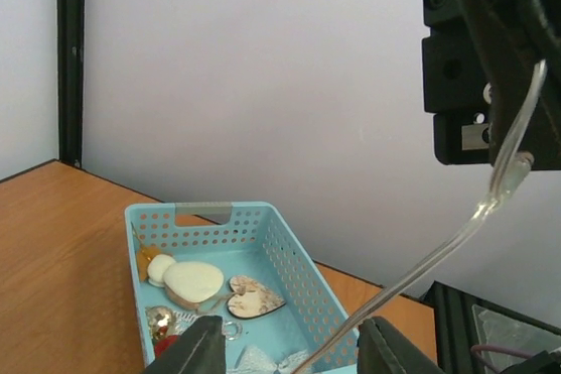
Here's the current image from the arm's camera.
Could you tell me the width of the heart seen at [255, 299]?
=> 69mm wide.
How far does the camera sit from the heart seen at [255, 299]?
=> About 520mm.
